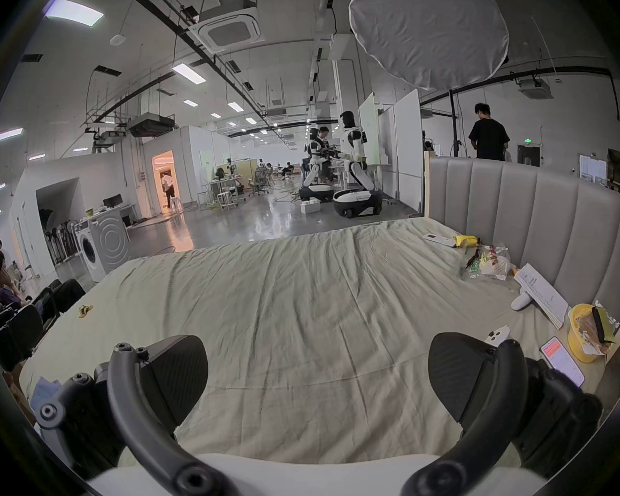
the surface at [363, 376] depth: 30.7 cm.
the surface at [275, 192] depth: 597.8 cm.
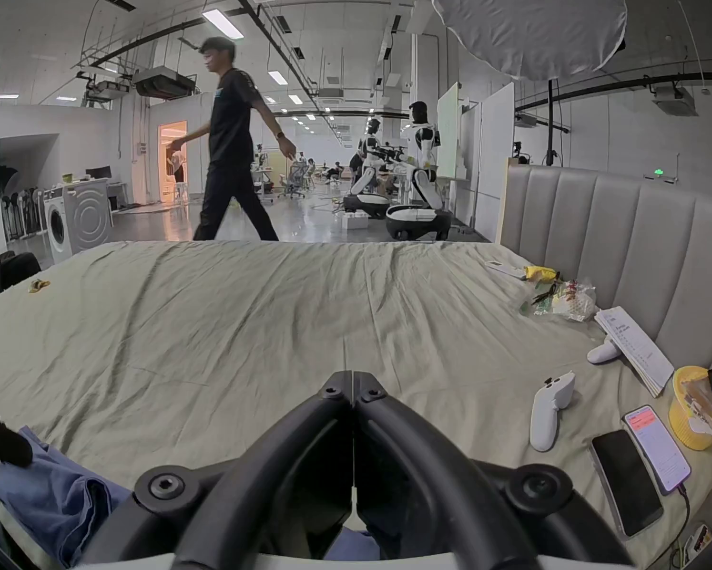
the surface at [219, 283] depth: 66.0 cm.
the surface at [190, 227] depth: 375.2 cm.
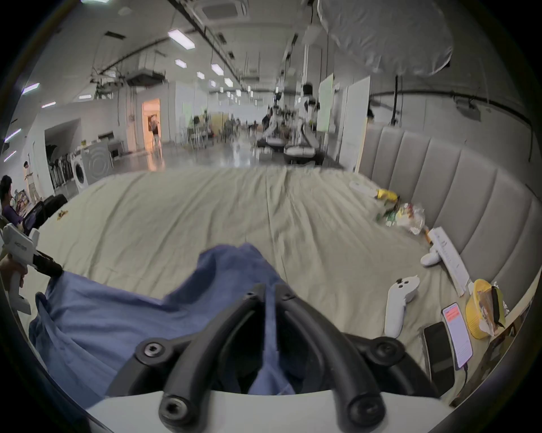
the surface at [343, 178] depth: 78.9 cm.
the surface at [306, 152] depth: 253.1 cm.
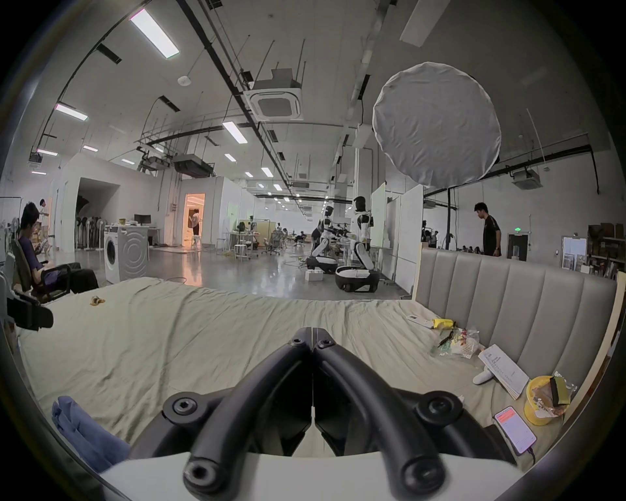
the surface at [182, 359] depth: 38.3 cm.
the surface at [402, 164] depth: 109.4 cm.
